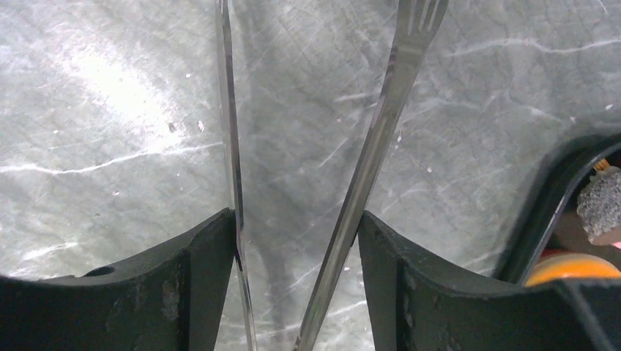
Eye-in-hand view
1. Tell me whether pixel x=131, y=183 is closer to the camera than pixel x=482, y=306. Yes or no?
No.
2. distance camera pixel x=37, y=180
14.3 centimeters.
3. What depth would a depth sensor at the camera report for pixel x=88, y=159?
14.3 centimeters.
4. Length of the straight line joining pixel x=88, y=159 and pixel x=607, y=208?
25.9 centimeters.
